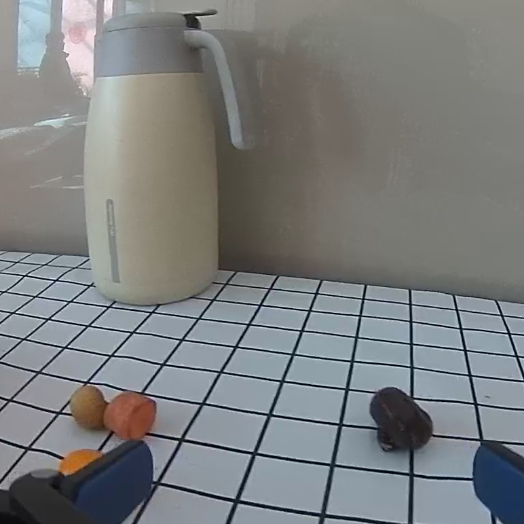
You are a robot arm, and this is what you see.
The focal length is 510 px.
| the dark brown wrinkled fruit near [405, 426] grip opening | 1.2 inches. |
| line length the dark brown wrinkled fruit near [405, 426] to the small yellow fruit near [89, 404] | 7.6 inches. |
